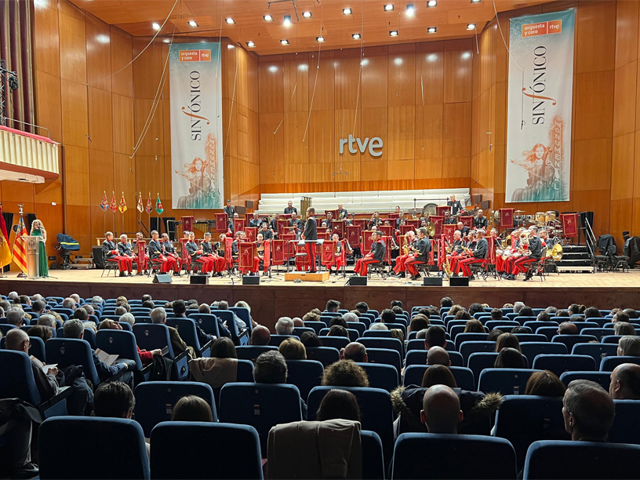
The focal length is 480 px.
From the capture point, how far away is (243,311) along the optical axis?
21.8 feet

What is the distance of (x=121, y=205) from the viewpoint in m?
16.2

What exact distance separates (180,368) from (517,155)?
50.0ft

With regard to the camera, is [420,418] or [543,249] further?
[543,249]

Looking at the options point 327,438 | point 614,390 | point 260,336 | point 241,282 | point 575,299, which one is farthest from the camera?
point 241,282

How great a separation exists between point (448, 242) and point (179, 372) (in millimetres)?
8859

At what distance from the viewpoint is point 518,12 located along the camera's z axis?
650 inches

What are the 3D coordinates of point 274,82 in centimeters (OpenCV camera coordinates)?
(-204, -709, 2147)

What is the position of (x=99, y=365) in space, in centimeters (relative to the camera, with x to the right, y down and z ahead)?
(-173, 98, 367)

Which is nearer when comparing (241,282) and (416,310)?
(416,310)

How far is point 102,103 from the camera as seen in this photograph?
56.6 ft

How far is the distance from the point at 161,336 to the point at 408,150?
17.9 m

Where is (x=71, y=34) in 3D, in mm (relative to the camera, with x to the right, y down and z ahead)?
(-8371, -6939, 15773)

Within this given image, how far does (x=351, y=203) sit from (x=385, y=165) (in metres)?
2.39

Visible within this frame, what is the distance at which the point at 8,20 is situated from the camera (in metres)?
13.6

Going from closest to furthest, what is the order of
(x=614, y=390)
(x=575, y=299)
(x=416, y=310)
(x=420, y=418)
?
(x=420, y=418), (x=614, y=390), (x=416, y=310), (x=575, y=299)

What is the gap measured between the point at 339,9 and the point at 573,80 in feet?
27.2

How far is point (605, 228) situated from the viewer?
53.8 feet

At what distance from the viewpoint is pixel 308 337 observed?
12.6ft

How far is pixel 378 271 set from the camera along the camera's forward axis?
12.7 meters

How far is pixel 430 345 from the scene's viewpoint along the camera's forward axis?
4.00 meters

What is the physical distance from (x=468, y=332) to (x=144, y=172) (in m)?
16.9
